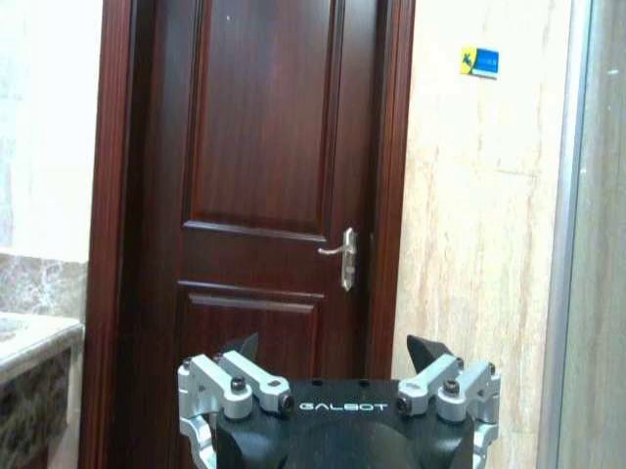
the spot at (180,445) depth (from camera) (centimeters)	92
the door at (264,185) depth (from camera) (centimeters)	95
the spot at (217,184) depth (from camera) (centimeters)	94
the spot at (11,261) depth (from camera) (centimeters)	77
